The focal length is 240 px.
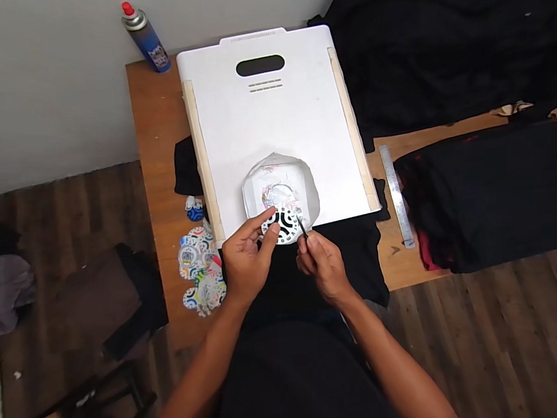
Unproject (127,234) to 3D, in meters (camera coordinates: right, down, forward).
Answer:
(-0.942, 0.160, 1.518)

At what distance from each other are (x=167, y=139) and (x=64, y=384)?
1552 mm

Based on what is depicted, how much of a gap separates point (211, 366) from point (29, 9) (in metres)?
1.961

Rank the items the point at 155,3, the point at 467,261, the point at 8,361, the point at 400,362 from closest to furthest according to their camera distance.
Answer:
the point at 400,362 < the point at 467,261 < the point at 155,3 < the point at 8,361

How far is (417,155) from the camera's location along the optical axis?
2.243 feet

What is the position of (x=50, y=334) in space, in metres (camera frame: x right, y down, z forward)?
(-1.279, 0.706, 1.363)

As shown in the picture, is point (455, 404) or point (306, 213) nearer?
point (306, 213)

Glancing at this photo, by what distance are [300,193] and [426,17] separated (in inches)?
18.26

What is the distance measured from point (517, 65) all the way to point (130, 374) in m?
1.942

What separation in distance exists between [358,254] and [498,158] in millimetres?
565

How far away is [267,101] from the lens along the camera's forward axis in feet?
1.981

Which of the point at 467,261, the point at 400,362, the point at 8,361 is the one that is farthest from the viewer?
the point at 8,361

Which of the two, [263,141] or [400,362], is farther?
[263,141]

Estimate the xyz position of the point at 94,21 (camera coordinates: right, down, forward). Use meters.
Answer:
(-1.106, -1.130, 1.462)

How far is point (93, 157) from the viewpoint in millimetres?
1770

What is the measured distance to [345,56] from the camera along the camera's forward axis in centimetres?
67.3

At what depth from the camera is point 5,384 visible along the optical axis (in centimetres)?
131.8

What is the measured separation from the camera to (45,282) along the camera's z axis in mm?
1444

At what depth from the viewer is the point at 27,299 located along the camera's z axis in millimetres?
1402

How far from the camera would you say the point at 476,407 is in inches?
54.07

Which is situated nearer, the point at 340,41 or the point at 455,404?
the point at 340,41

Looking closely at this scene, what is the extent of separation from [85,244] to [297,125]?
5.225 feet

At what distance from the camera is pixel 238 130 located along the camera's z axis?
1.946 feet
